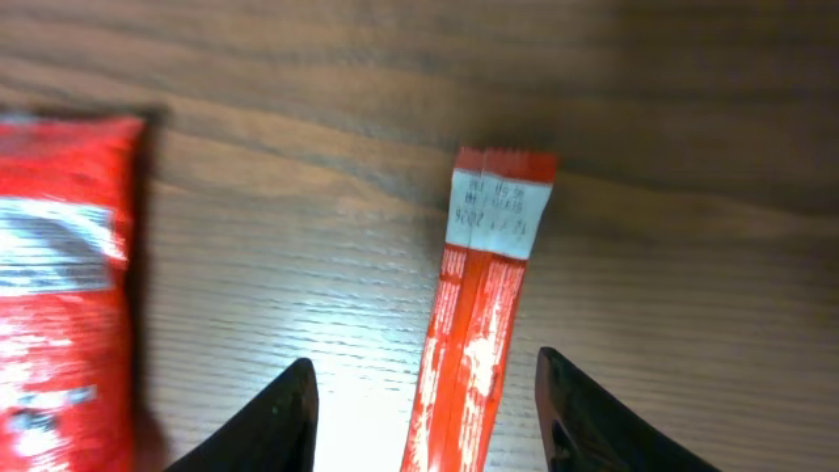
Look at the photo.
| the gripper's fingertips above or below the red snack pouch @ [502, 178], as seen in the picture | below |
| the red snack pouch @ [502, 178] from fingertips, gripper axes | right: 2.8 centimetres; up: 3.0 centimetres; forward: 6.0 centimetres |
